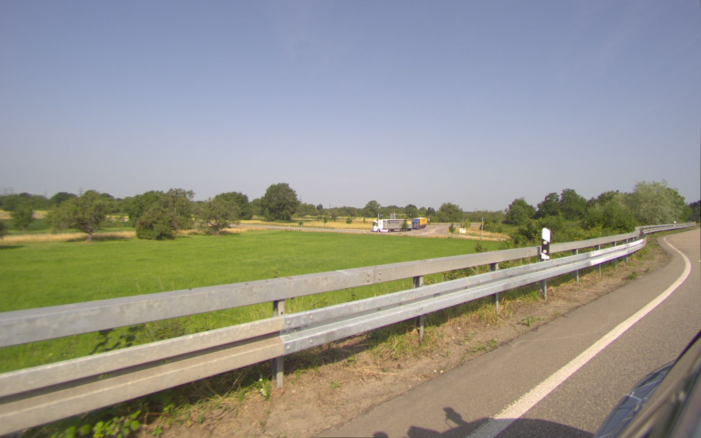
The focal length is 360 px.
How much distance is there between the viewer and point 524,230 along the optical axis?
26.7 m

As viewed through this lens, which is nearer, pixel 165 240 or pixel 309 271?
pixel 309 271

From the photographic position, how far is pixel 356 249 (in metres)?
65.4

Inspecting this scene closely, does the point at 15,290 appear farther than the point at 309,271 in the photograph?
No

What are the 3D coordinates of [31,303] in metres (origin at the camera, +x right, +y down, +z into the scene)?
(-20.76, 5.67, 23.96)

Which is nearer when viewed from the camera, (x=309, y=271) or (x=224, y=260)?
(x=309, y=271)

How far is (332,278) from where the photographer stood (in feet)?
120

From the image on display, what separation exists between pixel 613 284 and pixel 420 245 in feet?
226

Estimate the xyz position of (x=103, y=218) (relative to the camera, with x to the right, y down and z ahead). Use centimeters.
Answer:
(-4414, 56, 6612)

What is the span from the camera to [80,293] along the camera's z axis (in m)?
27.3

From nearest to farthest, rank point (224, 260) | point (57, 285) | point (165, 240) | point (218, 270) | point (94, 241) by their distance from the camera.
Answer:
point (57, 285) → point (218, 270) → point (224, 260) → point (94, 241) → point (165, 240)

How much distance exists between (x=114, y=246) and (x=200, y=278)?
32737mm

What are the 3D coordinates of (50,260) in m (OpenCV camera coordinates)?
(-34.46, 5.10, 42.25)

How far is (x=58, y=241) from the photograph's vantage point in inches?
2561

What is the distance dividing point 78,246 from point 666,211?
3463 inches

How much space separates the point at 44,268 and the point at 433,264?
44.6 metres

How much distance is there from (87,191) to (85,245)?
12.3m

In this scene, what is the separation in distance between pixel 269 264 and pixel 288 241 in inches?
1294

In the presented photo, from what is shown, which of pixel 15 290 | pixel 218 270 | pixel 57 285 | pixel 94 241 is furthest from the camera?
pixel 94 241

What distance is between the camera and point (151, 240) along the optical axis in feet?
236

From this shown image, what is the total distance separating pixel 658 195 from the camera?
166 ft

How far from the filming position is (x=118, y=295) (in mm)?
26598

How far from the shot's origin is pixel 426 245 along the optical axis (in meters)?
76.8
